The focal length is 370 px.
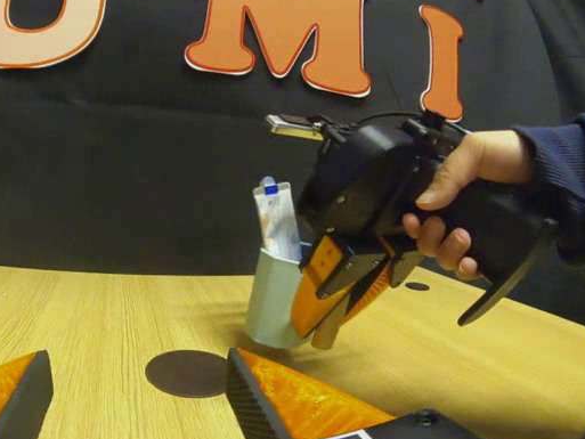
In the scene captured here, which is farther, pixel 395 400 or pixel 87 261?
pixel 87 261

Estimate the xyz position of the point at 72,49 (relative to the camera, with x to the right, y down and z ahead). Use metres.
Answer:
(-0.334, -0.326, 0.458)

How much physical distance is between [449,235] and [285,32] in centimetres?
55.5

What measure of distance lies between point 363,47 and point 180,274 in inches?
25.89

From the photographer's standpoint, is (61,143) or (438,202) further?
(61,143)

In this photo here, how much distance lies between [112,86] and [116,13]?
152 millimetres

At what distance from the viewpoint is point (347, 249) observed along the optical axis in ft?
0.887

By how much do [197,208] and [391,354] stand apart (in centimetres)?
44.1

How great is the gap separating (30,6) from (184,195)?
48.5 centimetres

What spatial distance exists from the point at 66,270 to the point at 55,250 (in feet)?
0.177

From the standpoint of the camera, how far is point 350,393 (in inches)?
14.51

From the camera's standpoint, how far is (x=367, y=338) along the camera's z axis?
1.707ft

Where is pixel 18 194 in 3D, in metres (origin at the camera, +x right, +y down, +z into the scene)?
(-0.465, -0.047, 0.497)

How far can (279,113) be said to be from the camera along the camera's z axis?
664 mm

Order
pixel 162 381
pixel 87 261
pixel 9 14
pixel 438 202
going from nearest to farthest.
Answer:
pixel 438 202, pixel 162 381, pixel 9 14, pixel 87 261

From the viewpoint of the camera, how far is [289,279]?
1.199 ft

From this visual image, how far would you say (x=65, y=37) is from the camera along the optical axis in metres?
0.444

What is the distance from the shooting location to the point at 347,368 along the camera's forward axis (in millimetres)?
426

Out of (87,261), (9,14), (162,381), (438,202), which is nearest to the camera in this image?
(438,202)

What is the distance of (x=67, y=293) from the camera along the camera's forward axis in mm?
490

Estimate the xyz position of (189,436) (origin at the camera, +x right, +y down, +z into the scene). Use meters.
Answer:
(-0.065, 0.214, 0.259)

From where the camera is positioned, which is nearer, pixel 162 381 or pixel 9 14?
pixel 162 381

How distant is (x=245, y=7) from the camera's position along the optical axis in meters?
0.567
